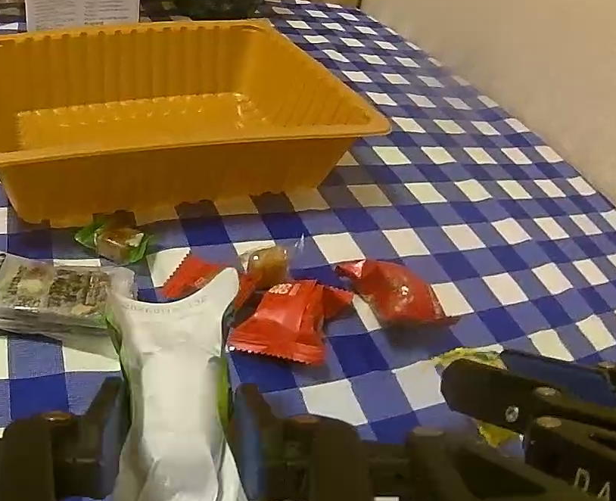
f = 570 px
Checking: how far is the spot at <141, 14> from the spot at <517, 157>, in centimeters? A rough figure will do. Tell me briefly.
Just about 48 centimetres.

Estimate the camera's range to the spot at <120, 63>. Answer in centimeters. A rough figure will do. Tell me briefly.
45 centimetres or so.

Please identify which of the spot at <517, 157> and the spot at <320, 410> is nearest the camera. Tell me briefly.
The spot at <320, 410>, it seems.

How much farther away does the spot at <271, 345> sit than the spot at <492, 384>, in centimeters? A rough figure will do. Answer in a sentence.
My estimate is 9 centimetres.

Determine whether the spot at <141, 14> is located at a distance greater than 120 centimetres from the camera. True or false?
False.

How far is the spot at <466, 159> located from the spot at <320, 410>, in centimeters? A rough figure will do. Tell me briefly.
roughly 34 centimetres

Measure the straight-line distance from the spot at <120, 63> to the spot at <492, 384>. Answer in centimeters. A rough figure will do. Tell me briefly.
Just about 40 centimetres.

